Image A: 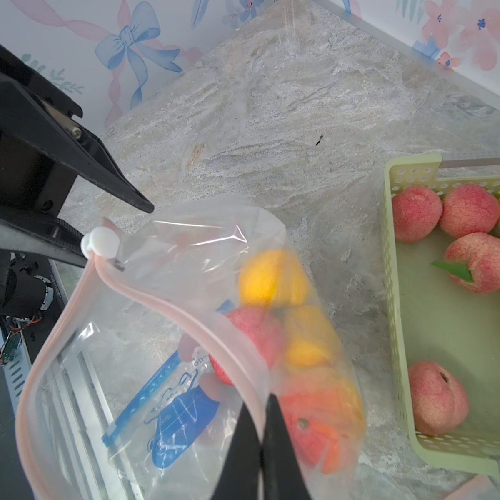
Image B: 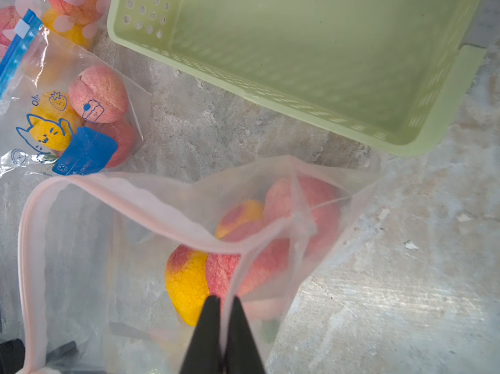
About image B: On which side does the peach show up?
left
